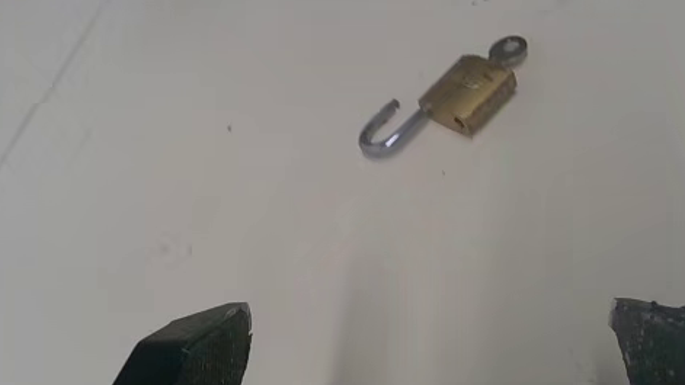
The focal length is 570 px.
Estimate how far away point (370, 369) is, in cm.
15.4
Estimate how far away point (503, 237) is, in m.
0.158
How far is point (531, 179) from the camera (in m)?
0.164
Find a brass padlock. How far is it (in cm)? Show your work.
Position in the image: (479, 84)
Edges: (369, 157), (521, 62)
Size in the image = sqrt((521 - 369)^2 + (157 - 62)^2) = 179 px
True size: about 5.9 cm
Depth = focal length * true size / size in the image = 570 * 5.9 / 179 = 18.8 cm
